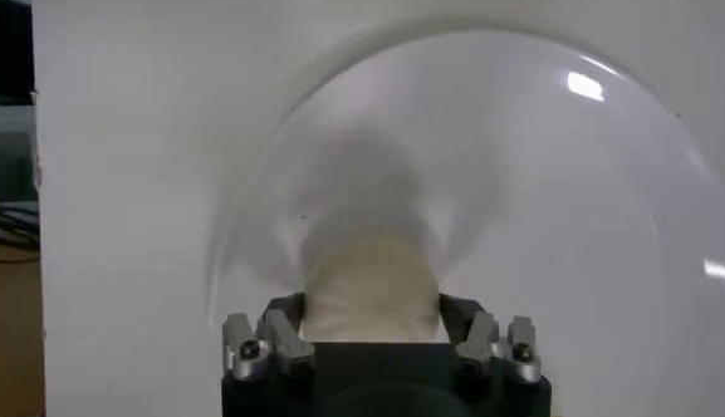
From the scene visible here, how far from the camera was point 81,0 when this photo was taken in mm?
236

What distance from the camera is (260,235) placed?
0.23 m

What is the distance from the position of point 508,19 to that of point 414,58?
0.255ft

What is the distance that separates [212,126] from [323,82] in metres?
0.07

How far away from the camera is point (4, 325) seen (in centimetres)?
84.9

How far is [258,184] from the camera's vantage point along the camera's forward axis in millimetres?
223

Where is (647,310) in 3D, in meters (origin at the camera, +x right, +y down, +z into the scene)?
(0.178, 0.064, 0.260)

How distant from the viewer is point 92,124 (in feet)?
0.77

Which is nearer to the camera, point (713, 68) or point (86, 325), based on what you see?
point (86, 325)

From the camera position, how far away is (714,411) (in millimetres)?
261

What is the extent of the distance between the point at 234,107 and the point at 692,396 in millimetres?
334

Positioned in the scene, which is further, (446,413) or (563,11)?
(563,11)

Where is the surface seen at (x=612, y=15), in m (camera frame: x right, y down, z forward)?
(0.161, -0.124, 0.266)

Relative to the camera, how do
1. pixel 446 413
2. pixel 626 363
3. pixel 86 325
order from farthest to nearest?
pixel 626 363
pixel 86 325
pixel 446 413

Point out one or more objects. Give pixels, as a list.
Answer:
- baozi (368, 290)

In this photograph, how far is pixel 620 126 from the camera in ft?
0.81

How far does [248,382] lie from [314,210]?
0.11m

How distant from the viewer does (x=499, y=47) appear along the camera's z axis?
0.772ft
